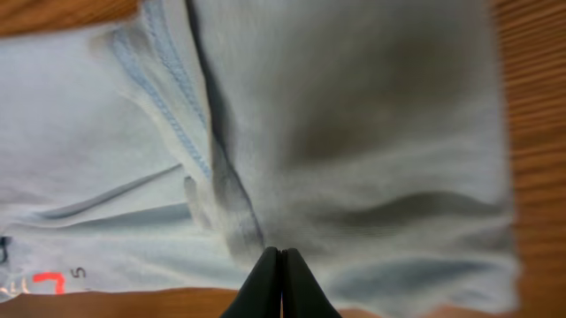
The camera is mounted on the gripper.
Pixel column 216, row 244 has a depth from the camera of 178 millimetres.
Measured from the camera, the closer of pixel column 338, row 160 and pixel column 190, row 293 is pixel column 338, row 160.
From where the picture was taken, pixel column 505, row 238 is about 124 millimetres away.
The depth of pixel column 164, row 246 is 197 millimetres.
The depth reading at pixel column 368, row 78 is 111 millimetres.
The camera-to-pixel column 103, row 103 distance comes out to 156 millimetres.
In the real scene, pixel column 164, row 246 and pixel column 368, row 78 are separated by 170 millimetres, point to point.
